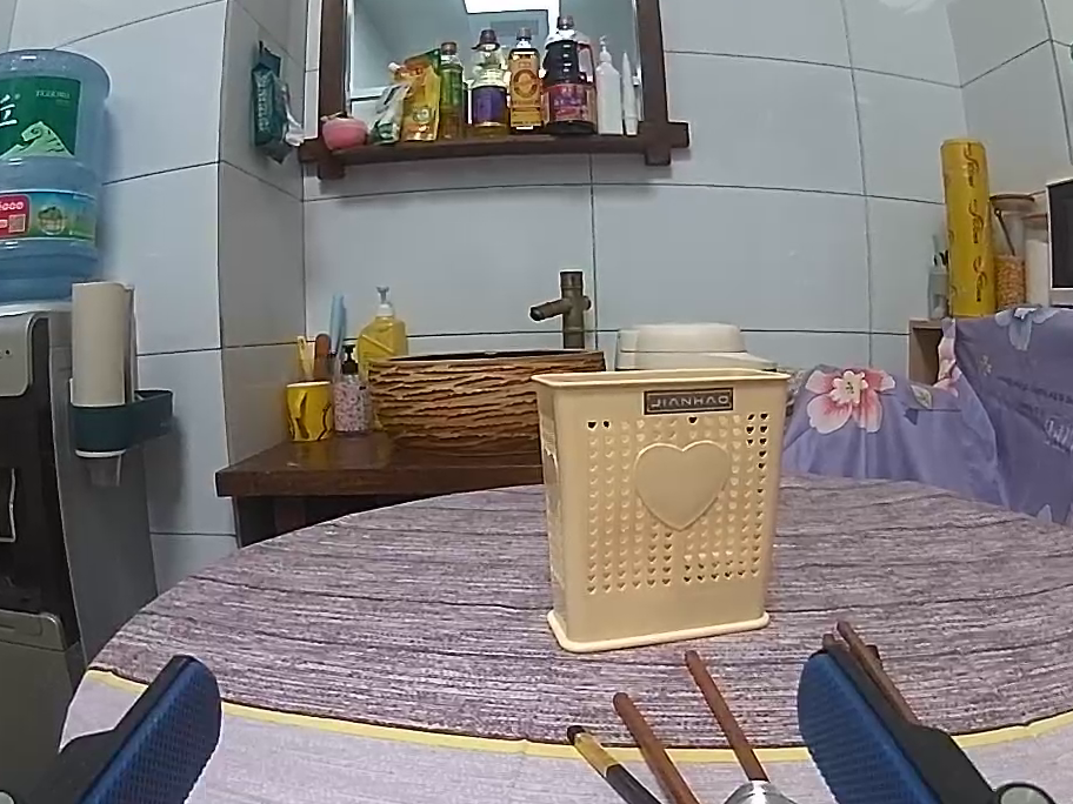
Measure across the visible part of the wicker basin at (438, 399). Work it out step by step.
Real size ≈ 13.6 cm
Opposite edges: (486, 353), (490, 448)
Size in the image = √((490 − 486)² + (448 − 353)²) = 95 px
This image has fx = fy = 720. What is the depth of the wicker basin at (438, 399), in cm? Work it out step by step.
Distance = focal length × real size ÷ size in the image = 720 × 13.6 ÷ 95 = 103.1 cm
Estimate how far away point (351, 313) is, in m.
1.428
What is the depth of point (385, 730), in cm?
32.3
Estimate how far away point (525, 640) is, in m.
0.423
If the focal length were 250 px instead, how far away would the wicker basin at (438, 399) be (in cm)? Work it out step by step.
Distance = focal length × real size ÷ size in the image = 250 × 13.6 ÷ 95 = 35.8 cm
